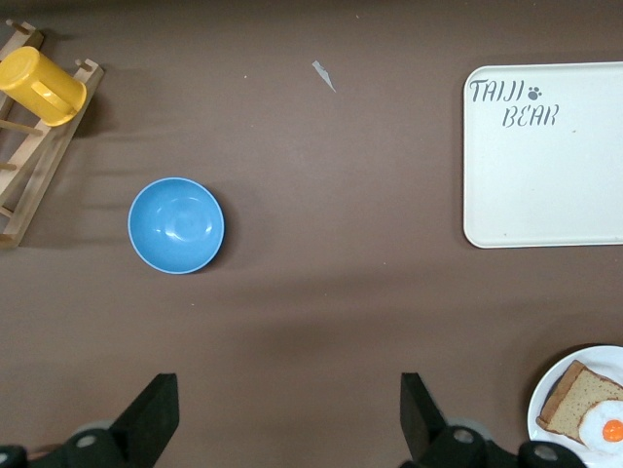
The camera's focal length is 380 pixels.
Query: Estimate the width of the blue bowl at pixel (176, 223): is it below 300 mm? Format: JSON
Result: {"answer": true}
Query: Taking the plate at pixel (543, 124) as the reference point, is the blue bowl at pixel (176, 223) to the right or to the left in the picture? Format: JSON
Result: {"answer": "left"}
Query: Going by the photo, to move the fried egg to where the blue bowl at pixel (176, 223) is, would you go right or left? Format: JSON
Result: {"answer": "left"}
Query: Seen from the wrist camera, is moving the blue bowl at pixel (176, 223) toward the smaller bread slice a move to the right or to the left? Format: JSON
Result: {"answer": "right"}
Query: In the image, does the plate at pixel (543, 124) appear up or down from the smaller bread slice? Format: JSON
Result: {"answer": "up"}
Query: The fried egg won't move. To reach it, does the plate at pixel (543, 124) go up or down in the image? Format: JSON
Result: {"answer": "down"}
Query: If you start at the blue bowl at pixel (176, 223) and move toward the smaller bread slice in the picture, do you go down or up? Format: JSON
Result: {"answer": "down"}
